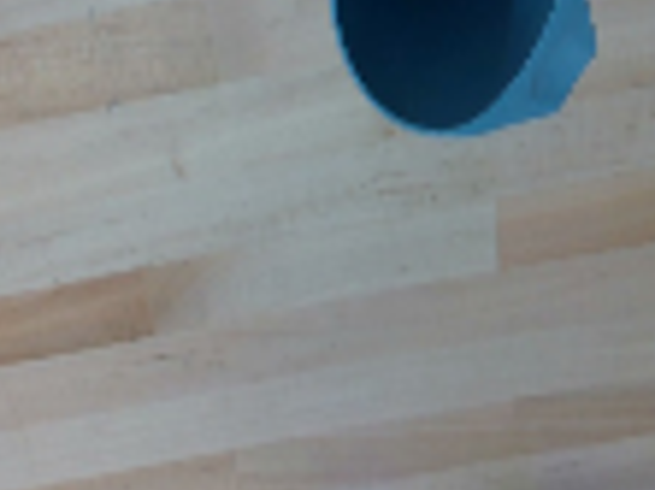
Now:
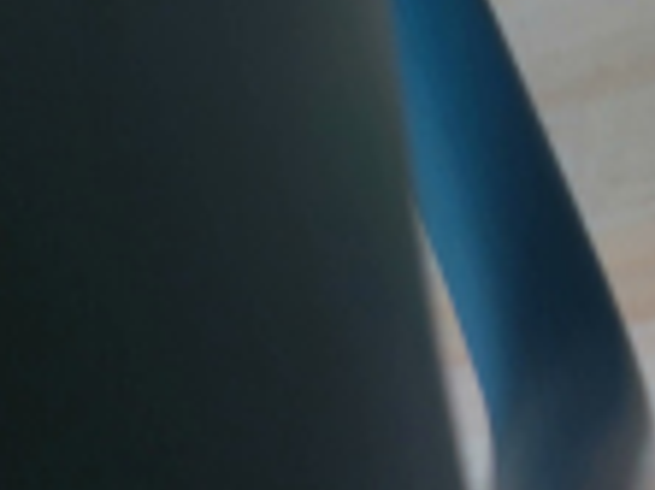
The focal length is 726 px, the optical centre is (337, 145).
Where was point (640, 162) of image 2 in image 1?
[609, 134]
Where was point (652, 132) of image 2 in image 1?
[614, 117]
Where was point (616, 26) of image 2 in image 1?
[596, 59]
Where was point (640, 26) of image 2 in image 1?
[606, 60]
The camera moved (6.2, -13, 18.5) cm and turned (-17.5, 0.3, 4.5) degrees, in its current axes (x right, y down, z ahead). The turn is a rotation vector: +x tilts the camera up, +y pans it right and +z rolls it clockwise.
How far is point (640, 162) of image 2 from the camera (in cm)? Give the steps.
Same point in image 1: (609, 134)
Lens distortion: small
Corrected for the turn = (609, 134) rotated by (17.5, -0.3, -4.5) degrees = (609, -119)
Shift in y = -119 − 162 = -281 px
Pixels from centre = -119 − 145 = -264 px
Depth = (focal length × move down − pixels from centre × move ahead) / shift = (726 × (-13) − (-264) × 18.5) / (-281) = (-9438 − (-4884)) / (-281) = -4554 / (-281) = 16.2 cm
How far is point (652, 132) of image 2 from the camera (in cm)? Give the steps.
Same point in image 1: (614, 117)
Lens distortion: small, but non-square pixels can throw off triangulation
Estimated depth ≈ 16.3 cm
